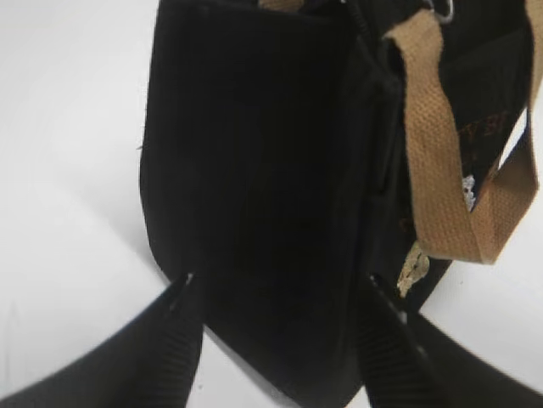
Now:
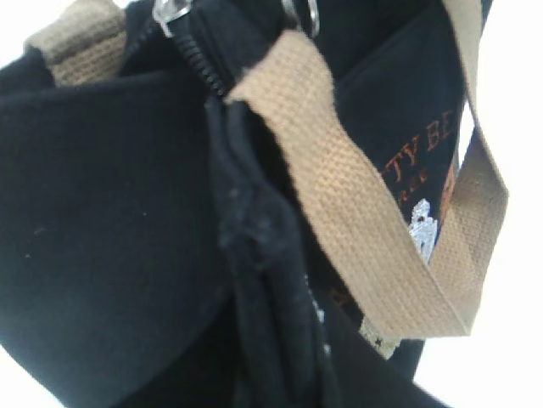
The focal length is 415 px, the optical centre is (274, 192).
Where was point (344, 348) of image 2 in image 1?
on the gripper
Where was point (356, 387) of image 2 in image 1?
on the gripper
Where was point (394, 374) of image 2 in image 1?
on the gripper
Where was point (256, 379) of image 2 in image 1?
on the gripper
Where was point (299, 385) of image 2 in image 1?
on the gripper
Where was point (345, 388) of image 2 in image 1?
on the gripper
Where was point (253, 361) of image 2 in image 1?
on the gripper
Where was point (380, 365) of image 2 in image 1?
on the gripper
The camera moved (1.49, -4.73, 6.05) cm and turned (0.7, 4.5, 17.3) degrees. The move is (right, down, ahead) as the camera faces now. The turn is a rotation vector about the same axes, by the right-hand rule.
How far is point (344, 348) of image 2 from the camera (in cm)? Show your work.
Same point in image 1: it moves with the camera, so can't triangulate
Estimated depth: about 7.8 cm
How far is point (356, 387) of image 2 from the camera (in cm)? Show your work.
Same point in image 1: it moves with the camera, so can't triangulate
Estimated depth: about 6.6 cm
